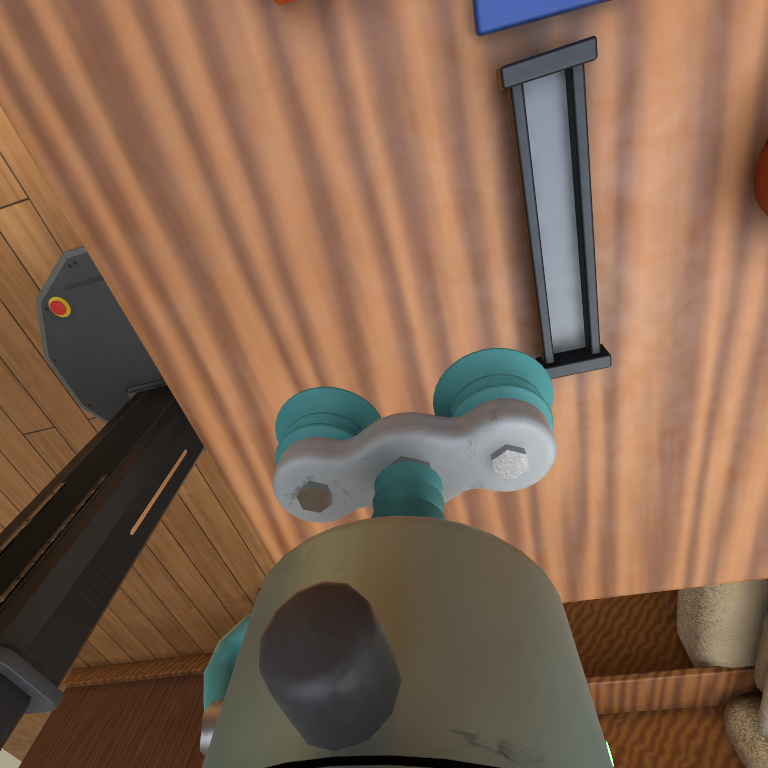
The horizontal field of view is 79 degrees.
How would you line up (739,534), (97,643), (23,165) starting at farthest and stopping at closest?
(97,643) → (23,165) → (739,534)

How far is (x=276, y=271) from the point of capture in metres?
0.377

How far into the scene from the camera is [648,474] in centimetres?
46.4

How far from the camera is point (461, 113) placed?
314mm

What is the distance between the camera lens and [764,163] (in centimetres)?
30.8

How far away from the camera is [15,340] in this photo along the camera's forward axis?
4.489 ft

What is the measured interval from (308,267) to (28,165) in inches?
46.14

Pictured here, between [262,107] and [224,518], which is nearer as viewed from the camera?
[262,107]

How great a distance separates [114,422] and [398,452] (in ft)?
3.476

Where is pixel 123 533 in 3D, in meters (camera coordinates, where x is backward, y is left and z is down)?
(-0.724, 0.408, 0.234)

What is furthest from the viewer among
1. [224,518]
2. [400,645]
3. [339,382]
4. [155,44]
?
[224,518]

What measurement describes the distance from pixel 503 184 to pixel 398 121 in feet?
0.283

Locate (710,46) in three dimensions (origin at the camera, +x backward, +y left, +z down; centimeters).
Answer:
(-28.8, -20.3, -21.0)

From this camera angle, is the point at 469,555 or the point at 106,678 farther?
the point at 106,678

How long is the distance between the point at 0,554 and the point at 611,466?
84.5cm

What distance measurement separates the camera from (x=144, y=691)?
7.009 ft

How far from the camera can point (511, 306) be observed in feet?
1.251

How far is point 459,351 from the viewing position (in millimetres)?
405

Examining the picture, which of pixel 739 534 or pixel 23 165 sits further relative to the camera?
pixel 23 165

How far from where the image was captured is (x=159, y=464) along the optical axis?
2.741 ft

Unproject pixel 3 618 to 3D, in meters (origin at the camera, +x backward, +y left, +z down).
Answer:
(-0.570, 0.469, 0.289)

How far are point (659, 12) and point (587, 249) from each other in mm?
140

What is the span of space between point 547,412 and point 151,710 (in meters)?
2.638
